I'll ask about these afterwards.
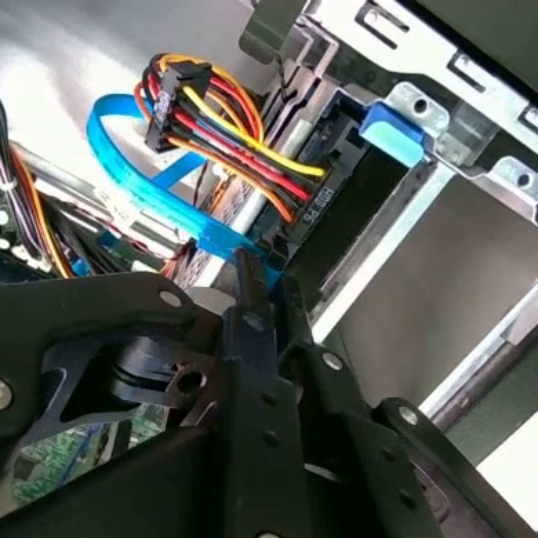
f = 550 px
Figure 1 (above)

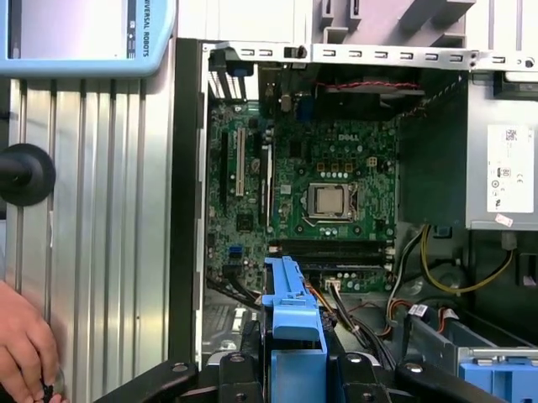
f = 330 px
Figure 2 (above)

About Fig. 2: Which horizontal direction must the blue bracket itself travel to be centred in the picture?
right
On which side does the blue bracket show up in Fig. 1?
right
